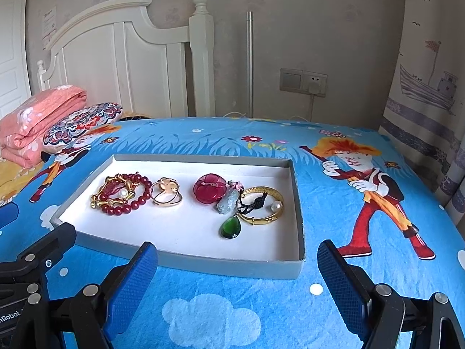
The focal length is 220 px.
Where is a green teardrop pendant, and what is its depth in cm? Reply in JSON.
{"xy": [231, 226], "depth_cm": 23.7}
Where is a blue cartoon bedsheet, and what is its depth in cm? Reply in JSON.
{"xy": [207, 344], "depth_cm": 14.2}
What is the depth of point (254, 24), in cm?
66.2
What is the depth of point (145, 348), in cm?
13.3
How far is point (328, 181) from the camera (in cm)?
31.9
